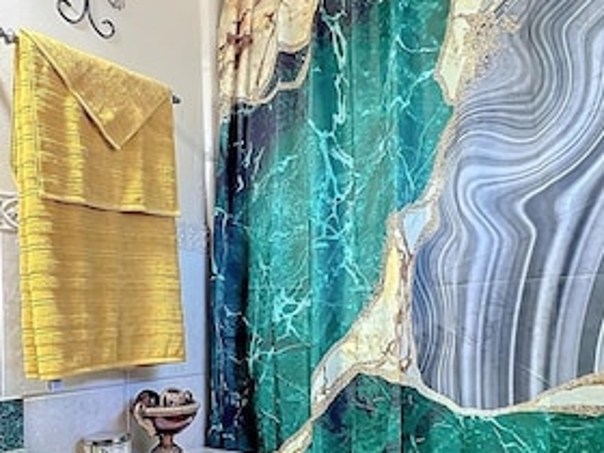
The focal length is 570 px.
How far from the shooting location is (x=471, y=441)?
1.25m

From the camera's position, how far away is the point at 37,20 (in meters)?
1.23

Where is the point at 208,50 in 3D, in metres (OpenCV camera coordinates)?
(-0.29, -0.50, 1.75)

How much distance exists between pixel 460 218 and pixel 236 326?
0.63 m

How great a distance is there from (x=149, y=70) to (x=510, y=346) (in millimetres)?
1085

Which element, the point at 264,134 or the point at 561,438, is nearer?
the point at 561,438

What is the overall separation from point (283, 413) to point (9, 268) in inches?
31.0

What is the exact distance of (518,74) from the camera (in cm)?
135

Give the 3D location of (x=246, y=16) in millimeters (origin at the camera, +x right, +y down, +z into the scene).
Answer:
(-180, -578, 1737)

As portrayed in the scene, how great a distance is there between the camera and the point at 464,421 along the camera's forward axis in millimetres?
1264

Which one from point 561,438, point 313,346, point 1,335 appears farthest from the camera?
point 313,346

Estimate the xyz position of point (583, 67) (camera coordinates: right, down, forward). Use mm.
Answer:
(509, -282, 1308)

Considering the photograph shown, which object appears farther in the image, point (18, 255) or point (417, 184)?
point (417, 184)

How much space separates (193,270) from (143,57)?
22.6 inches

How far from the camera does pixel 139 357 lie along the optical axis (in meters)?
1.25

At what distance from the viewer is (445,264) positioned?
134cm

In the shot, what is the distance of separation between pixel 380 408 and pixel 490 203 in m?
0.50

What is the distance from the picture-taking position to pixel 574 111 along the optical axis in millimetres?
1299

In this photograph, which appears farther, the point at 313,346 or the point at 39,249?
the point at 313,346

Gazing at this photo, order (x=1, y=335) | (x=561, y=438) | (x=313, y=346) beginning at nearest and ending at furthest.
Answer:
(x=1, y=335), (x=561, y=438), (x=313, y=346)

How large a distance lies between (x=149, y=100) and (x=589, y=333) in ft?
3.43

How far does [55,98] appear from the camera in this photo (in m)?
1.15

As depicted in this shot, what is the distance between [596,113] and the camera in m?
1.28
